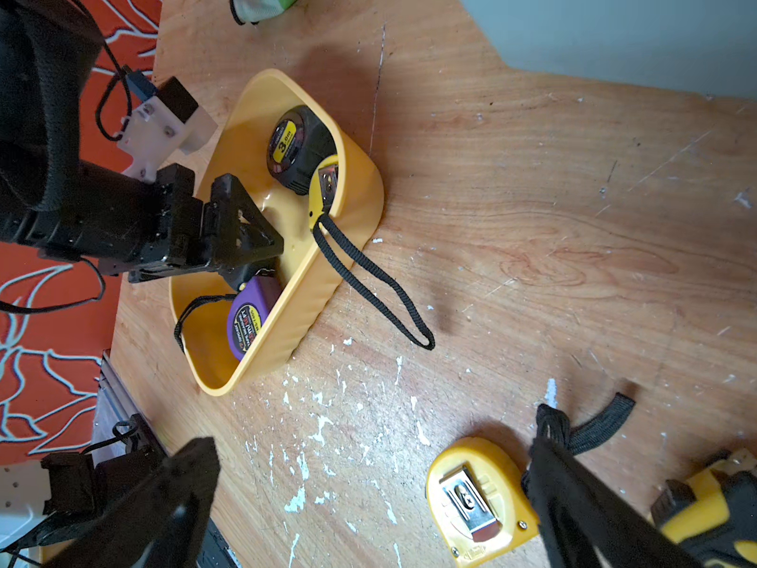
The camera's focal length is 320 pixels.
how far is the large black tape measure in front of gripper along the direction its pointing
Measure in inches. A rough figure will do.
9 inches
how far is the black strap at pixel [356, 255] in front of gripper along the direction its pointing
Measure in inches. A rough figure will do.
5 inches
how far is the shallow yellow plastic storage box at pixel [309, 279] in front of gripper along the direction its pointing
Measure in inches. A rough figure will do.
6 inches
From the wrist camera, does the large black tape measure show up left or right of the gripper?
Left
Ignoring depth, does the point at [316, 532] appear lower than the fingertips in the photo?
Yes
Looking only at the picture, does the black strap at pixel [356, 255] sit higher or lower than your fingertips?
Higher
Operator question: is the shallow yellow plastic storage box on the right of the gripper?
No
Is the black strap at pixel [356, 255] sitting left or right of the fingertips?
Left
